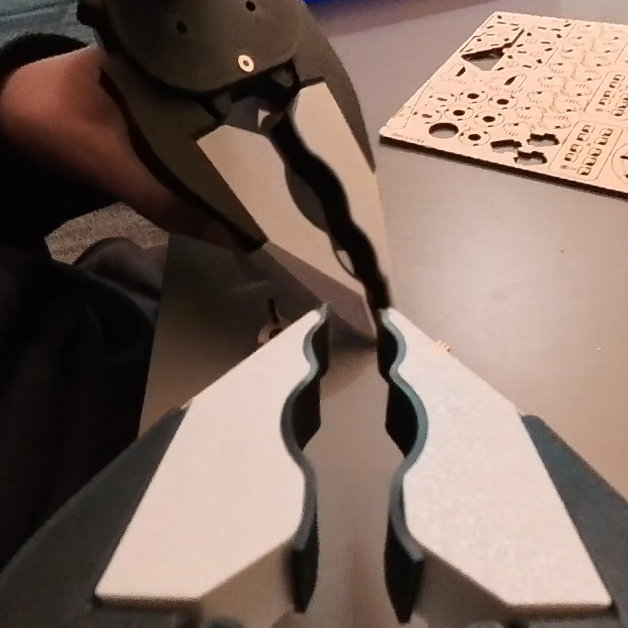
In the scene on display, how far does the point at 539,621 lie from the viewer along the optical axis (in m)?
0.056

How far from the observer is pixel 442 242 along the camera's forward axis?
0.835 feet

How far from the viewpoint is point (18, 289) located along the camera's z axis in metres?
0.248

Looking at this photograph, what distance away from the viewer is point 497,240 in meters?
0.248

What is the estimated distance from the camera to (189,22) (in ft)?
0.609

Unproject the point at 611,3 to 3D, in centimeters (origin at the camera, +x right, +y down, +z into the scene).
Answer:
(22.6, -23.0, 38.9)

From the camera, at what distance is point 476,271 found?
23.8 centimetres

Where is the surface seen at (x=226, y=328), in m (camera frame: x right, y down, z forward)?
(-0.038, 0.009, 0.244)

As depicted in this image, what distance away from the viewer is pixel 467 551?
65 mm

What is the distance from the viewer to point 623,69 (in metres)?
0.323

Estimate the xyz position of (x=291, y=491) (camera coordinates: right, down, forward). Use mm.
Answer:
(-3, 28, 77)

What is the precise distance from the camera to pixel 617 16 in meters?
0.374
